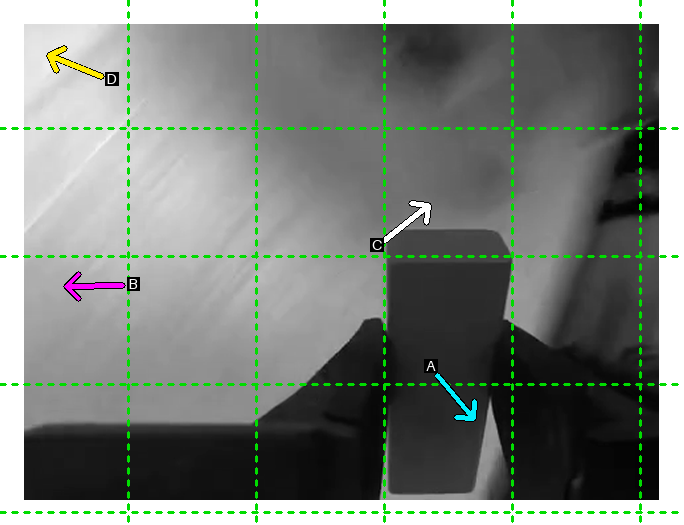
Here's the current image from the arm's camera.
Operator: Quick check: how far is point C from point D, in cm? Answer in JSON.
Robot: {"result_cm": 16.4}
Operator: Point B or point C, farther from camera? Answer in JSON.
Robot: {"result": "point C"}
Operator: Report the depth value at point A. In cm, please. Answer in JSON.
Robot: {"result_cm": 9.7}
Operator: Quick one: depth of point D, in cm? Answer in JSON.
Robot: {"result_cm": 14.6}
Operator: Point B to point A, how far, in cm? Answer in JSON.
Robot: {"result_cm": 13.2}
